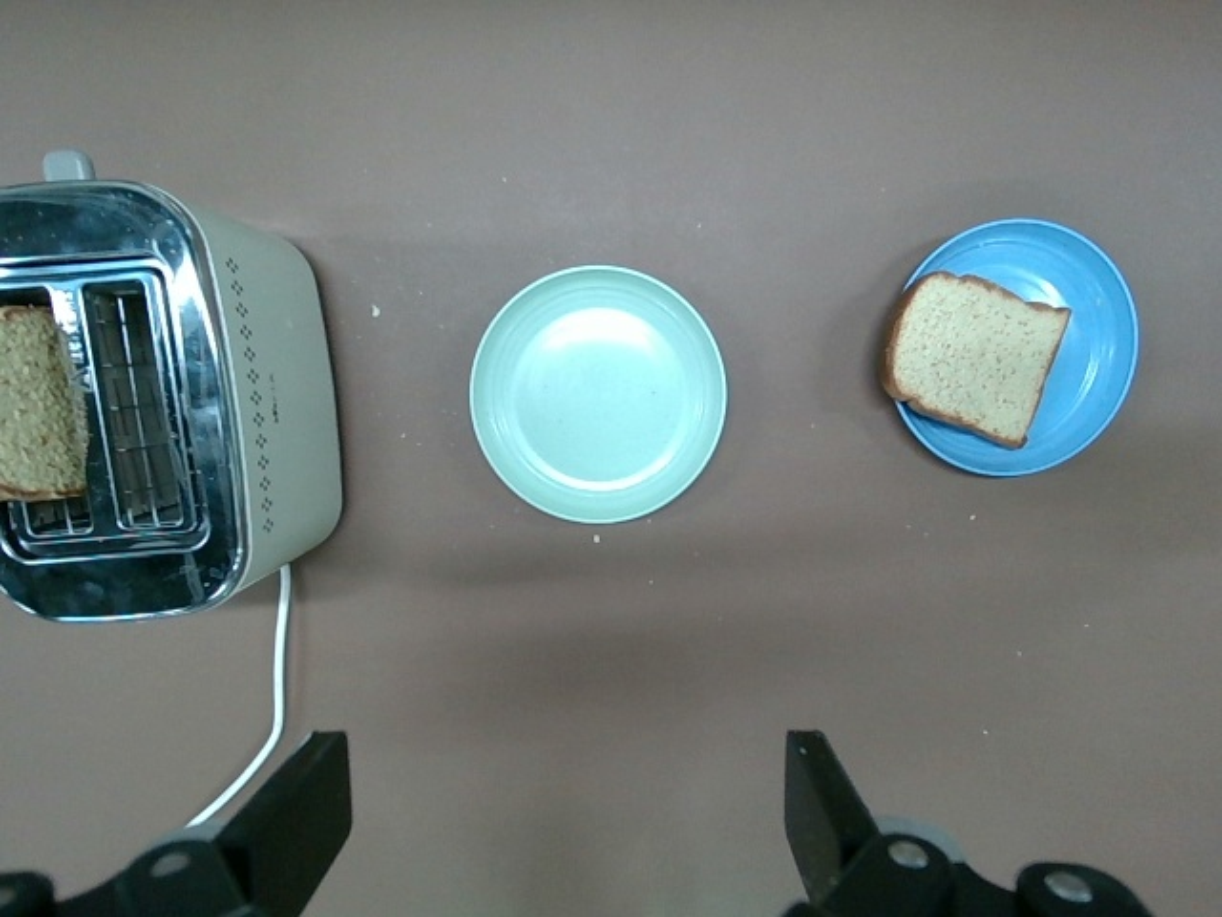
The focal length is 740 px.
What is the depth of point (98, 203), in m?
0.395
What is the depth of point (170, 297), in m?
0.403
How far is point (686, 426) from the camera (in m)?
0.584
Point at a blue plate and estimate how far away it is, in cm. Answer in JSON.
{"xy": [1045, 262], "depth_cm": 57.6}
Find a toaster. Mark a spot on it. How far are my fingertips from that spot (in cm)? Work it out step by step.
Where the fingertips would meet: at (570, 746), depth ≈ 16.4 cm
Toaster: at (188, 310), depth ≈ 40.5 cm
Forward = object depth - fingertip depth = 40.5 - 16.4 = 24.1 cm
Right of the fingertips ≈ -22.6 cm
Down from the fingertips ≈ -14.8 cm
Total distance = sqrt(forward^2 + right^2 + down^2) = sqrt(24.1^2 + (-22.6)^2 + (-14.8)^2) = 36.2 cm
